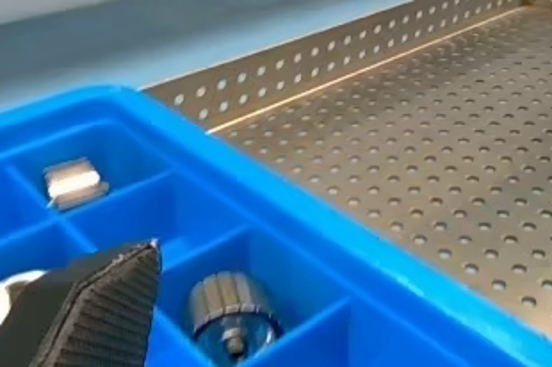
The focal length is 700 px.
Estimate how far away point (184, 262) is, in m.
0.245
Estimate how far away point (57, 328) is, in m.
0.074
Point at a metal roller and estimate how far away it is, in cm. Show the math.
Position in the image: (234, 318)
Endpoints: (195, 336), (264, 295)
Size in the image = sqrt((264 - 195)**2 + (336 - 295)**2) = 80 px
True size ~ 2.6 cm
Depth = focal length * true size / size in the image = 700 * 2.6 / 80 = 22.8 cm
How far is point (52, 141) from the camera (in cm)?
30.8
